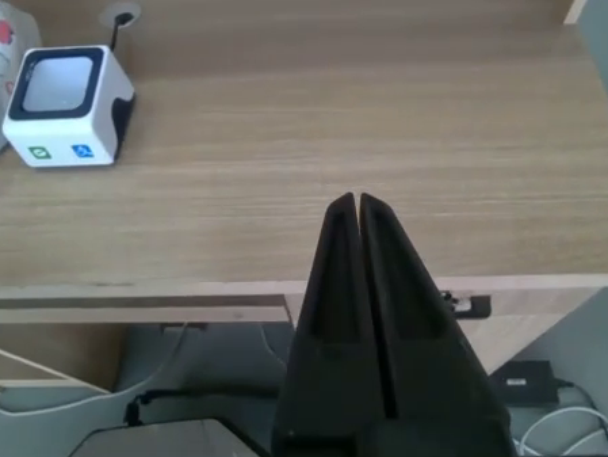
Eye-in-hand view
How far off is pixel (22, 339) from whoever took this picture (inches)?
About 31.5in.
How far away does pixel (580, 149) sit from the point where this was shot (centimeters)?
About 44.1cm.
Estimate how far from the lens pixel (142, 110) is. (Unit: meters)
That's 0.499m.
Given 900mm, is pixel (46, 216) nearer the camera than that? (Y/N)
Y
